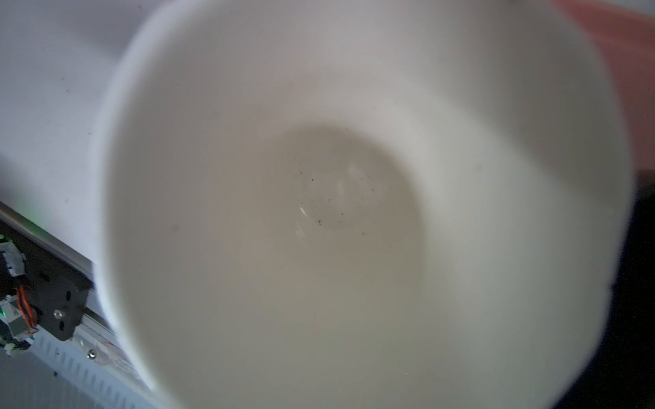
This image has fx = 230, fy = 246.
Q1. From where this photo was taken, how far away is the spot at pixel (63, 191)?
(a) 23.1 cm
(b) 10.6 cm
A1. a

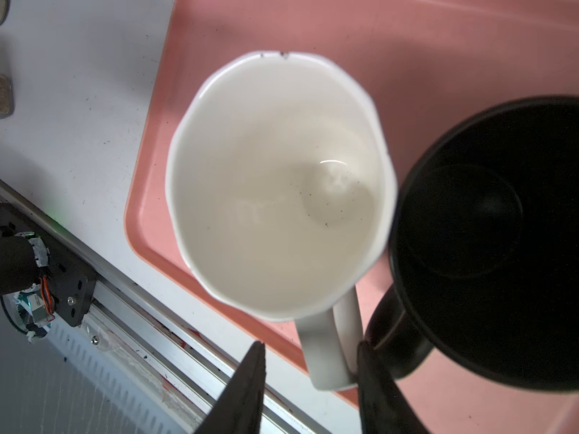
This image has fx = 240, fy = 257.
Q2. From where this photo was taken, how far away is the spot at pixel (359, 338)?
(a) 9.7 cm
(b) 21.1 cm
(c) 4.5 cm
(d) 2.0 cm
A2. a

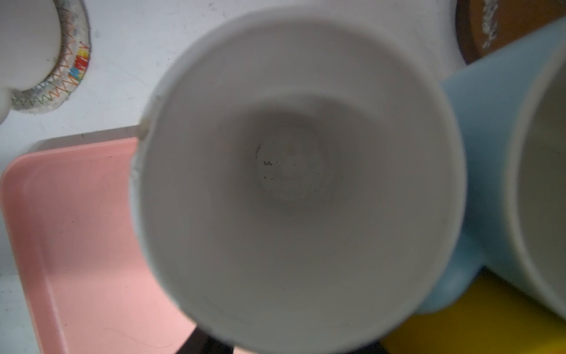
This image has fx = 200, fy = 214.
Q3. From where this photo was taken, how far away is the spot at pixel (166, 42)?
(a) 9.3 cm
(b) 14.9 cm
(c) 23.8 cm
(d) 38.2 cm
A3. b

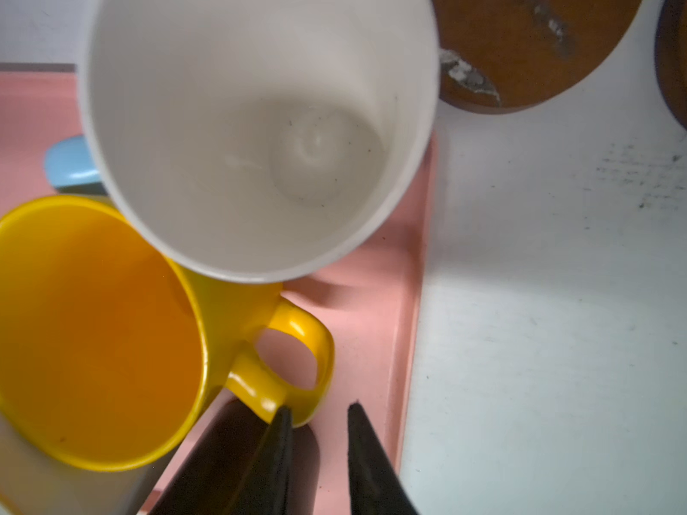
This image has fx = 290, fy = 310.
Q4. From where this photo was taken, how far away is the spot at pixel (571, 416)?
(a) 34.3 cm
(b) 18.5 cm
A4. b

